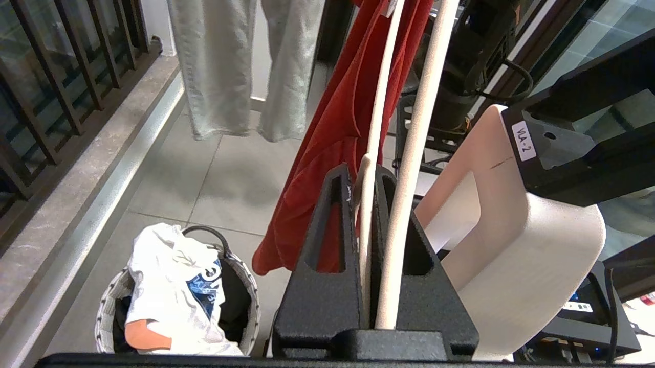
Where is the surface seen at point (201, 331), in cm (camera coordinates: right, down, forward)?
(-29.3, 33.3, 78.2)

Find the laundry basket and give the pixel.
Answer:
[104, 307]

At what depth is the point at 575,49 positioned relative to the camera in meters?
1.40

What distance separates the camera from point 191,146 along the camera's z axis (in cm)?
151.0

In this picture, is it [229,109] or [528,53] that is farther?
[528,53]

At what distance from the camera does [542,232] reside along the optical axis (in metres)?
0.23

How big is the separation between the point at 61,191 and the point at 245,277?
1.985 ft

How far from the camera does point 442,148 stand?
2.015 ft

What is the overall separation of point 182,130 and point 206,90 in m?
0.67

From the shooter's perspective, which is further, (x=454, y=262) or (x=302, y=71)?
(x=302, y=71)

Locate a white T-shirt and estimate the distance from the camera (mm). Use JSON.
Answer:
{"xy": [169, 276], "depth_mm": 832}

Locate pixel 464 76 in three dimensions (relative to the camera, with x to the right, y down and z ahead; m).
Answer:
(0.223, -0.184, 0.534)

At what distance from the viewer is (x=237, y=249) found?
1.28m

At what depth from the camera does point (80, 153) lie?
1039 mm

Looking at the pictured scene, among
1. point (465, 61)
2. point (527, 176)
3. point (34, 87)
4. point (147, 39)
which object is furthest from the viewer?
point (147, 39)

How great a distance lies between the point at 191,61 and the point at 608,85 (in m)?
0.90

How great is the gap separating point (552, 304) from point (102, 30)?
129.8 centimetres

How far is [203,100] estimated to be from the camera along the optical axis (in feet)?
3.24

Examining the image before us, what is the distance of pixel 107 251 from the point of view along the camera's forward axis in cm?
115.9
